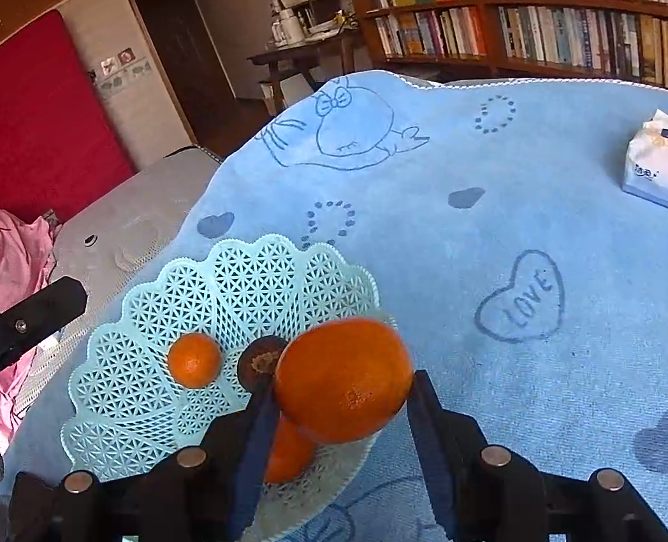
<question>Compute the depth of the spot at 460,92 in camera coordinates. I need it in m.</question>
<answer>0.464</answer>
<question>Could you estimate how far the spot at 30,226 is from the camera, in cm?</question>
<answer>182.8</answer>
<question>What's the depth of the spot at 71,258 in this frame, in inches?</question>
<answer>61.1</answer>
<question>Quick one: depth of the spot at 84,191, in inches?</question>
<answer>107.4</answer>
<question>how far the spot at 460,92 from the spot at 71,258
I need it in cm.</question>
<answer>178.3</answer>
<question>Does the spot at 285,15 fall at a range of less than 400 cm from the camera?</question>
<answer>yes</answer>
